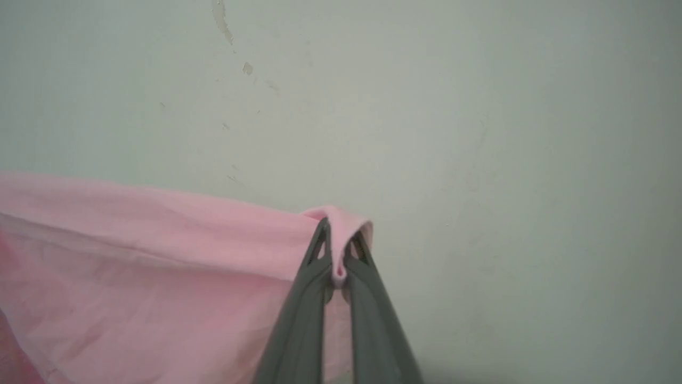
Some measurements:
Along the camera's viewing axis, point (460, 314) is 50.0 cm out.
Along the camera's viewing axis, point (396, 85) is 38.0 cm out.
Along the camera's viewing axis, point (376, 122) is 41.7 cm out.
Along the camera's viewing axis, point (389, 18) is 35.5 cm out.
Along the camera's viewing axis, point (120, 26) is 42.4 cm out.
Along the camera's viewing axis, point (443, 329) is 52.1 cm out.
